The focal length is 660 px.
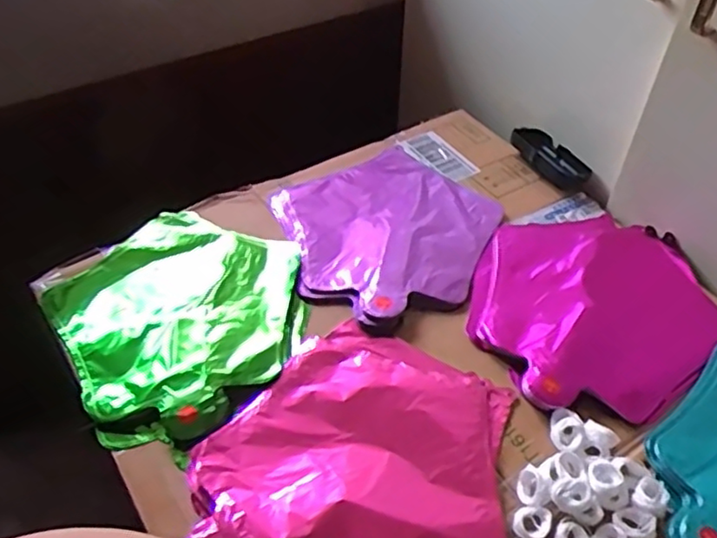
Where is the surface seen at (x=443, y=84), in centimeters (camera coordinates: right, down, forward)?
(14.9, -32.5, 115.6)

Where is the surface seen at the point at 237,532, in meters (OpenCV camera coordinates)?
(-0.088, 0.192, 0.478)

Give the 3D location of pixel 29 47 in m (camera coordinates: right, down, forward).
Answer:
(-0.530, -0.357, 1.054)

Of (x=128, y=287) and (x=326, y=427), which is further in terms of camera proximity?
(x=128, y=287)

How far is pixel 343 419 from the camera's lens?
55.5 cm

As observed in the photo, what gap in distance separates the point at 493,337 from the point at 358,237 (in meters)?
0.18

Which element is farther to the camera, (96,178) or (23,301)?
(23,301)

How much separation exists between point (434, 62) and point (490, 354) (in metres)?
0.68

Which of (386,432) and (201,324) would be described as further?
(201,324)

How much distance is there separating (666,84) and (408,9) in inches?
21.47

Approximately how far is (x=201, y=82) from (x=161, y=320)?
1.814 feet

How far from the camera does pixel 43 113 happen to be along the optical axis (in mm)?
1007

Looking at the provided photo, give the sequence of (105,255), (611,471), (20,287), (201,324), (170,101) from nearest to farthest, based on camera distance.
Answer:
(611,471), (201,324), (105,255), (170,101), (20,287)

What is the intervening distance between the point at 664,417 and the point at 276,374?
339 millimetres

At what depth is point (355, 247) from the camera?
0.69m

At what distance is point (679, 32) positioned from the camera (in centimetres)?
60.2

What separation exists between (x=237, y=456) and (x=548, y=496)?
246mm

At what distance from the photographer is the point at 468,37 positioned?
1132 mm

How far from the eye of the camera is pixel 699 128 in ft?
2.12

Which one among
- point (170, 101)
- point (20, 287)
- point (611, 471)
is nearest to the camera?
point (611, 471)

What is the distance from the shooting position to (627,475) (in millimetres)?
522

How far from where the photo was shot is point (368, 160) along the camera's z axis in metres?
0.82

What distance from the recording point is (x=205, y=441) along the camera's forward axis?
1.743ft
